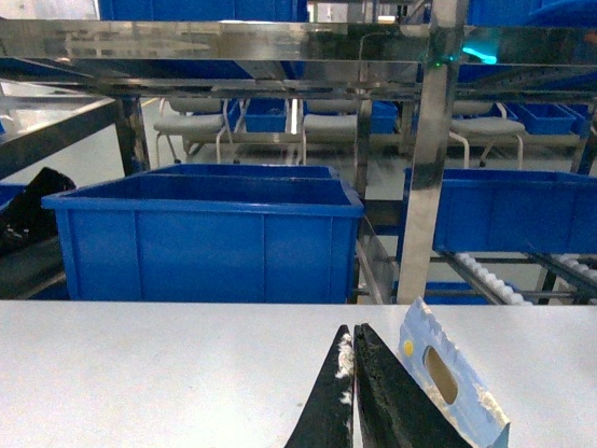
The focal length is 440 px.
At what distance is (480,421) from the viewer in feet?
0.803

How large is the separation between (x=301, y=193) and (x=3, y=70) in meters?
0.554

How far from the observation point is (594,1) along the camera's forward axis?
16.47 inches

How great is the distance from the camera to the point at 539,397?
429 mm

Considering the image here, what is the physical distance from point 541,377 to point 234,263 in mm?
424

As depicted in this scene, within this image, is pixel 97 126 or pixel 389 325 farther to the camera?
pixel 97 126

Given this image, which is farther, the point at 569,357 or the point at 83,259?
the point at 83,259

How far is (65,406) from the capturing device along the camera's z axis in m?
0.429

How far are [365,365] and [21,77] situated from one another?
0.816 m

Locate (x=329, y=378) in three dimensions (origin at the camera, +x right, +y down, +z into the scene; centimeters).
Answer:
(0.6, 2.8, 7.7)

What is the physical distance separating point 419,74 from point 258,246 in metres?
0.322

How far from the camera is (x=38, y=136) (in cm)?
90.6

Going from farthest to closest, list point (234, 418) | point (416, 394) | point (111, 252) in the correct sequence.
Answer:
point (111, 252) → point (234, 418) → point (416, 394)

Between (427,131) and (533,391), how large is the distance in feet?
1.005

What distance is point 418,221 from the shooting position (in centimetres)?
54.0

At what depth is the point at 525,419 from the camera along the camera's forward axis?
404 millimetres

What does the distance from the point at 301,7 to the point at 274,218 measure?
1.240 feet

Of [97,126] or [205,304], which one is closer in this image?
[205,304]

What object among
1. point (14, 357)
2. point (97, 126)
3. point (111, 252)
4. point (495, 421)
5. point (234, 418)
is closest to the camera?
point (495, 421)

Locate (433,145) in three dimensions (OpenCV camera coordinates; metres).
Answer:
(0.157, -0.092, 0.502)

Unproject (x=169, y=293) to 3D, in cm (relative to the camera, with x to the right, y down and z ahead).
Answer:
(-19.7, 10.6, 66.4)

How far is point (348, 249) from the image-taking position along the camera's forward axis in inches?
25.06

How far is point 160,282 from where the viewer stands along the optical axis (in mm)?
661
